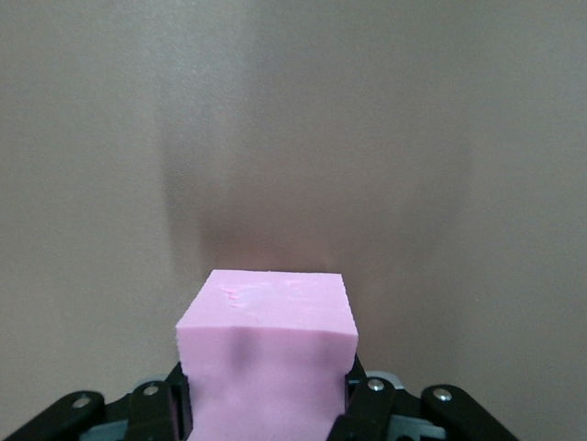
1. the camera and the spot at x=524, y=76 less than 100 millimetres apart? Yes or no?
no
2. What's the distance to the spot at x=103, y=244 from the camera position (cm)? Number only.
17.0
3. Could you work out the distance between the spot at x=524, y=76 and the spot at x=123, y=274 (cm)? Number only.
21.7
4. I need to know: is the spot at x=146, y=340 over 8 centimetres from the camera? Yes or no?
yes
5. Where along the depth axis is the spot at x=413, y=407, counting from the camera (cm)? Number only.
10.8
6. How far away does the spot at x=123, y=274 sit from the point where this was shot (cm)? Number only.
17.3
